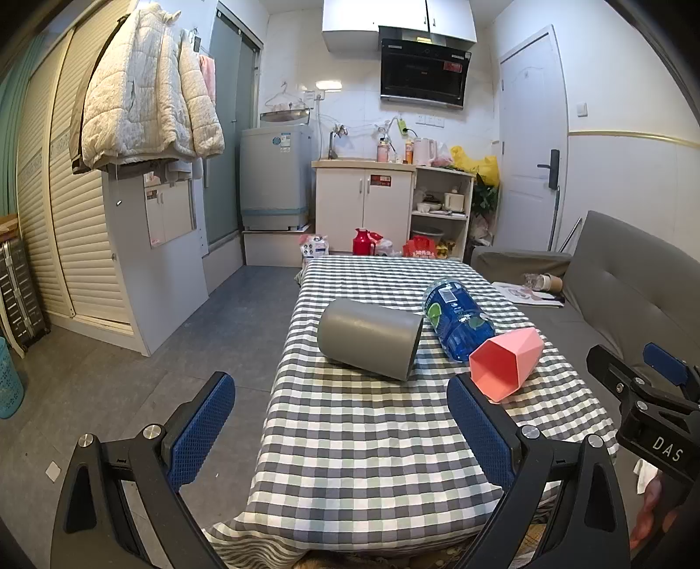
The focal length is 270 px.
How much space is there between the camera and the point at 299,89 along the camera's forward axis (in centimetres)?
182.9

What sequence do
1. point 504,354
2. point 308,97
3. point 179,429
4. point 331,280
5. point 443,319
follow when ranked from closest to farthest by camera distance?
1. point 179,429
2. point 504,354
3. point 443,319
4. point 331,280
5. point 308,97

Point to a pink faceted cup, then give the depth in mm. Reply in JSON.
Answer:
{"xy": [508, 361], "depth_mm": 233}

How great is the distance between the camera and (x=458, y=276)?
1.800ft

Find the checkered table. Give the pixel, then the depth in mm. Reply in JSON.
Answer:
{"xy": [372, 447], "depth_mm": 201}

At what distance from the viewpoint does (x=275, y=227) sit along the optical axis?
1933 millimetres

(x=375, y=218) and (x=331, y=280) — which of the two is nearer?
(x=331, y=280)

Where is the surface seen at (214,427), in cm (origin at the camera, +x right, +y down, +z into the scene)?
(-4.7, 4.7, 8.4)

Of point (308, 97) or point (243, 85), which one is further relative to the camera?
point (308, 97)

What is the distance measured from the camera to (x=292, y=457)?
190 millimetres

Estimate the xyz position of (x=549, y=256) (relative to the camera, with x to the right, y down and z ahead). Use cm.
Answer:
(97.0, -20.0, 96.0)

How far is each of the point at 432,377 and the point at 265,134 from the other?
1.935m

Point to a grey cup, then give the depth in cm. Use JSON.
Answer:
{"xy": [370, 344], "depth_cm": 25.7}

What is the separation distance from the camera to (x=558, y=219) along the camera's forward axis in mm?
1111

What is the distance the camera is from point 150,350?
101.4cm

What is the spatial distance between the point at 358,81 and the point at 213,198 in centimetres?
158.9

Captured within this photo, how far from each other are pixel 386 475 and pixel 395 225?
6.279 ft

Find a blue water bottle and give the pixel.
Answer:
(457, 320)

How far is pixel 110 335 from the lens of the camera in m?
0.995

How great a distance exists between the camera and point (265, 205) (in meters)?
1.861

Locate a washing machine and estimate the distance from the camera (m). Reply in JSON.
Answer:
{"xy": [276, 175], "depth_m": 1.747}

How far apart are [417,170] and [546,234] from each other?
1.026 m
